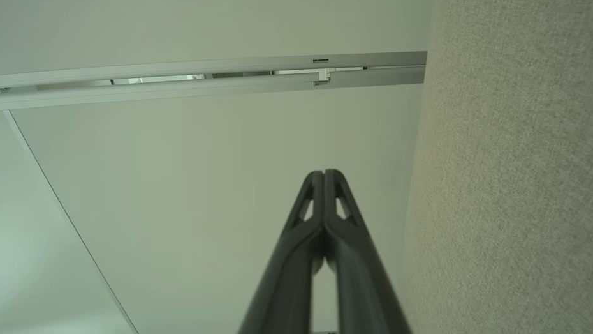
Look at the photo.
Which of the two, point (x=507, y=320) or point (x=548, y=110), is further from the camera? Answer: Point (x=507, y=320).
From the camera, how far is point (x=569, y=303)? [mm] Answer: Around 155 mm.
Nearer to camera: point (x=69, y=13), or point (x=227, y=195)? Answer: Point (x=69, y=13).
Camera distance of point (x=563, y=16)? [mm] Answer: Around 144 mm.
